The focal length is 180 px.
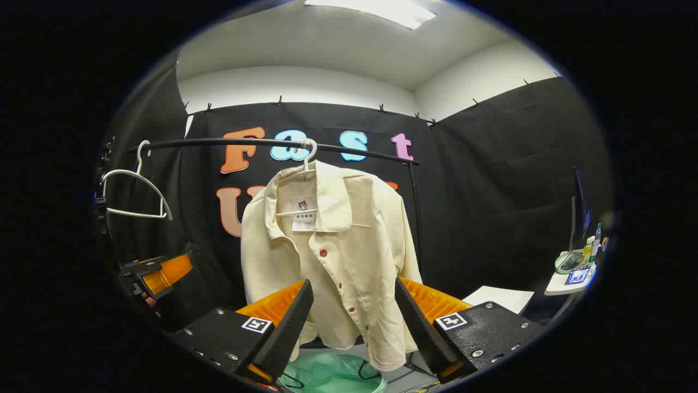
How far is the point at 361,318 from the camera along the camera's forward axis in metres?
0.363

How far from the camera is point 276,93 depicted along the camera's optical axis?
138.0 cm

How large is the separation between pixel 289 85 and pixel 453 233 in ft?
7.743

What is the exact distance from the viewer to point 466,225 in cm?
118.1

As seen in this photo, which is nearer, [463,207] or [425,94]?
[463,207]

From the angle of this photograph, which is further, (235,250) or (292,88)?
(292,88)

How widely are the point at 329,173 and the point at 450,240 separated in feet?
4.562

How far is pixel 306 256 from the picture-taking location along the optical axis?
395 millimetres

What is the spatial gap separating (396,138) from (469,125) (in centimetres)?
68.0

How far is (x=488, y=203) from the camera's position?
1005 mm

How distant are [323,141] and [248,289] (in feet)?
3.353

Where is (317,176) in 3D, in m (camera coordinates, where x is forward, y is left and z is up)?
(0.387, 0.075, 0.063)

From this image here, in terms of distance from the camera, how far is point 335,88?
165.9cm

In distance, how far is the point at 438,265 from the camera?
1.240m

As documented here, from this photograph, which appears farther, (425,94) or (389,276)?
(425,94)

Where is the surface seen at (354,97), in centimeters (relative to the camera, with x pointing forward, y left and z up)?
(175.6, -4.7, 139.3)

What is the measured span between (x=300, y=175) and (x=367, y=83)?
224.8cm

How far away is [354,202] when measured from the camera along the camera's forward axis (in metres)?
0.377

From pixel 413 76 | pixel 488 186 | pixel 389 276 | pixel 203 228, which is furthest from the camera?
pixel 413 76

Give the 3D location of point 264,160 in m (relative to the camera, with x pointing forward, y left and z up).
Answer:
(0.927, 0.510, 0.274)

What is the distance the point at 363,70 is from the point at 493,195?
223.9 cm

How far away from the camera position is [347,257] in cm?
36.3

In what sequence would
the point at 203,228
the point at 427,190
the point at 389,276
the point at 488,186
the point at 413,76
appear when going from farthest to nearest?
the point at 413,76 > the point at 427,190 > the point at 488,186 > the point at 203,228 > the point at 389,276
